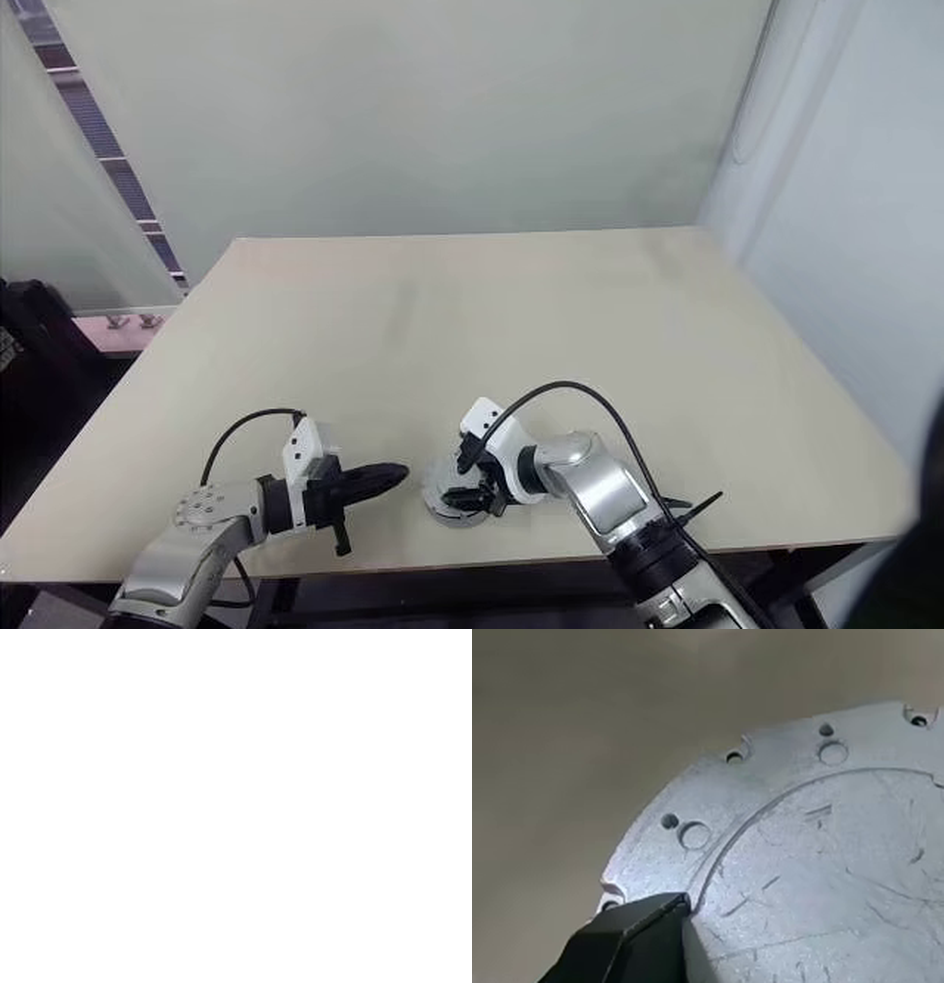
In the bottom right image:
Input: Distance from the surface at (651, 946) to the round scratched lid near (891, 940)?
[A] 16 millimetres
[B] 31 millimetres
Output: B
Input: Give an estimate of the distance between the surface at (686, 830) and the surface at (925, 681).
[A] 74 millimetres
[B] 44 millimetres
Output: A
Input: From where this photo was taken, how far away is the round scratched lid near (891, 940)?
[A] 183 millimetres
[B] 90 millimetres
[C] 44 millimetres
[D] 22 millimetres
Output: B
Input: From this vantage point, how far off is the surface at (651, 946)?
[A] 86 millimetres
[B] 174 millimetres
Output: A
